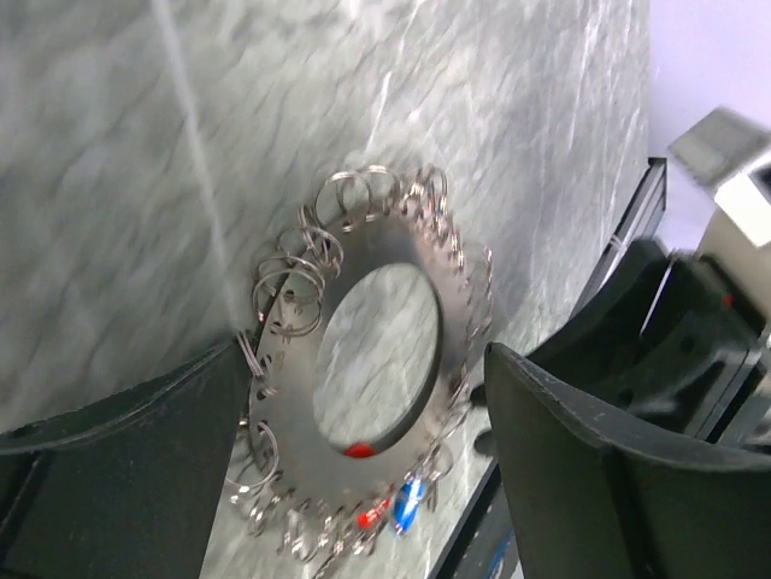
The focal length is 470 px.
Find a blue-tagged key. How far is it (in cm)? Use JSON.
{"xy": [411, 495], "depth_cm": 25.4}
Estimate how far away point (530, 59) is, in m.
0.261
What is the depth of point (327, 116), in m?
0.161
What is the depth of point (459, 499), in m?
0.308
